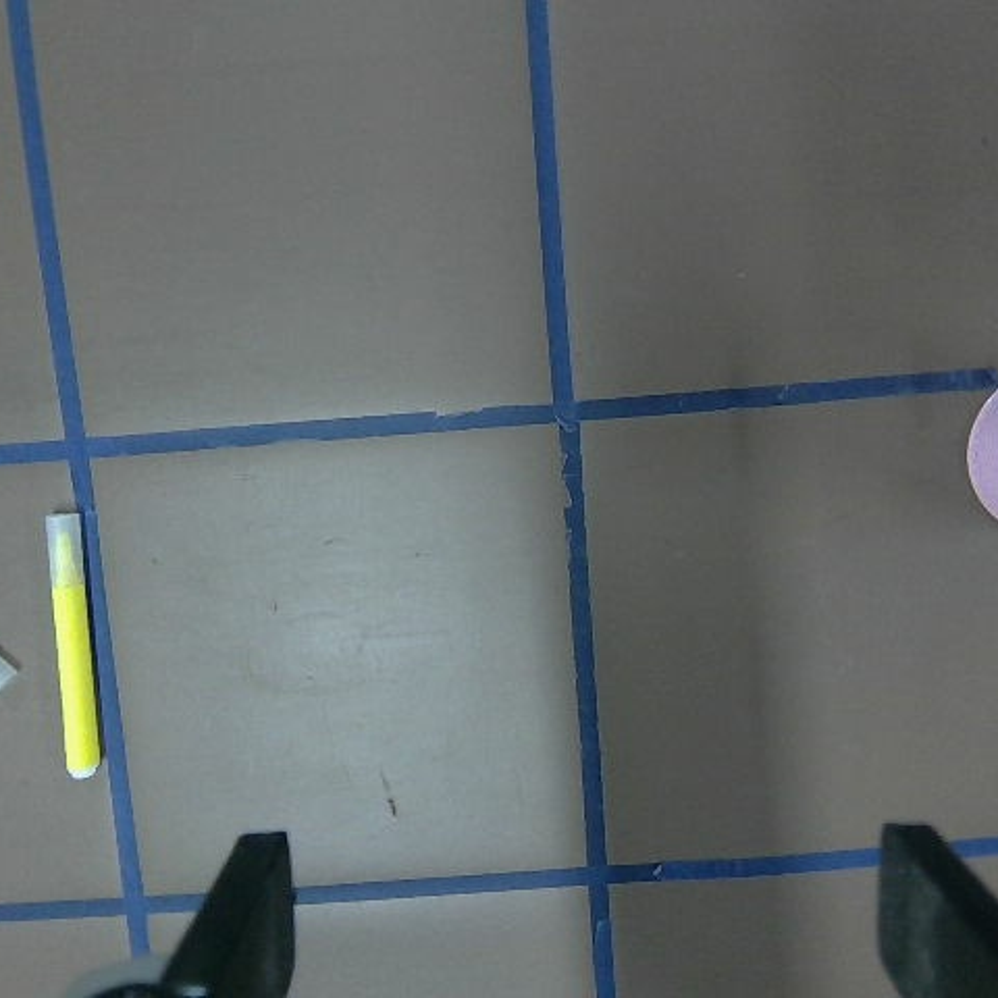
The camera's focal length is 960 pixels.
Q: gripper pushed 20 centimeters where it points... still short of the yellow pen? Reply YES or NO.
A: YES
Q: Estimate the left/right move needed to align the gripper with the yellow pen.
A: Looks like 22.7 centimeters to the left.
